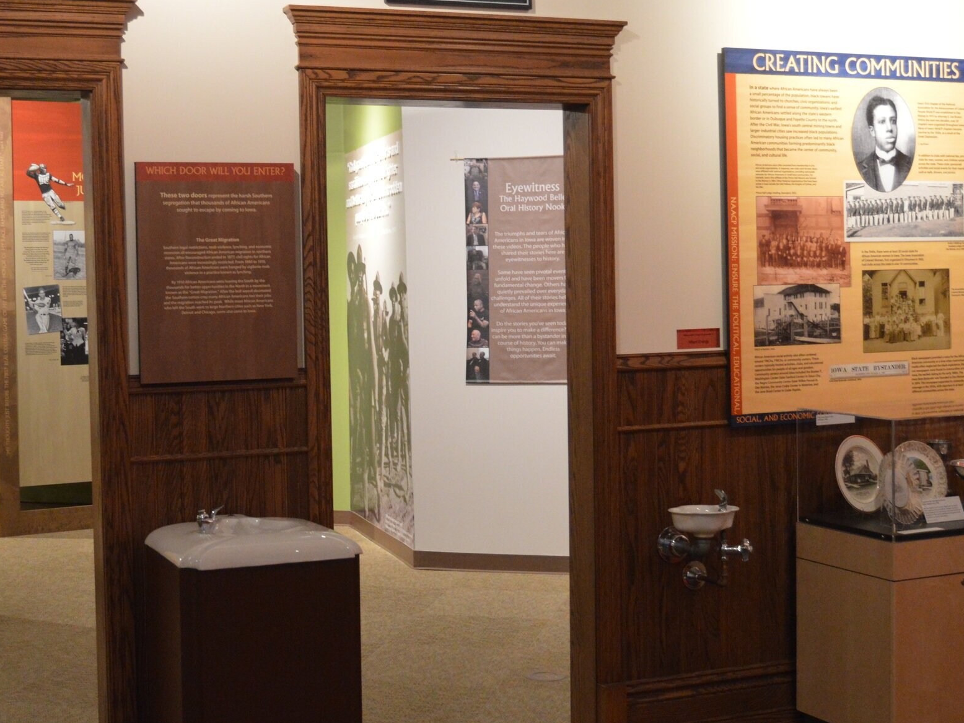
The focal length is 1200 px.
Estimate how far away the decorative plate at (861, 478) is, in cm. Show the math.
Opposite edges: (859, 435), (857, 510)
True size: about 27.3 cm
Size in the image = sqrt((859 - 857)^2 + (510 - 435)^2) = 75 px
Depth = focal length * true size / size in the image = 1200 * 27.3 / 75 = 436.8 cm
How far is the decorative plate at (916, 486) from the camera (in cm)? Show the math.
Opposite edges: (913, 440), (913, 525)
True size: about 29.9 cm
Size in the image = 525 - 440 = 85 px
Depth = focal length * true size / size in the image = 1200 * 29.9 / 85 = 422.1 cm
